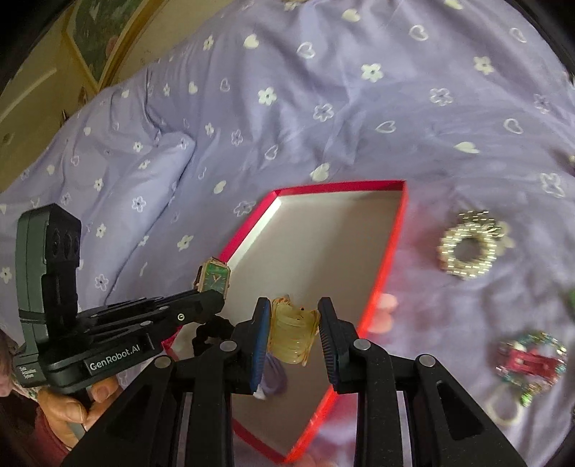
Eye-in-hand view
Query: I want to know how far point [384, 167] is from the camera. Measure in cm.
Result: 27.6
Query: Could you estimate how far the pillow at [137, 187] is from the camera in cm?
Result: 51.0
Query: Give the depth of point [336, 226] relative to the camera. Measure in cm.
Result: 25.7
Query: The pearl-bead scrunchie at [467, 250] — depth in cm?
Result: 15.4
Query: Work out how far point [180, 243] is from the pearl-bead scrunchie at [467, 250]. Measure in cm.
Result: 46.2
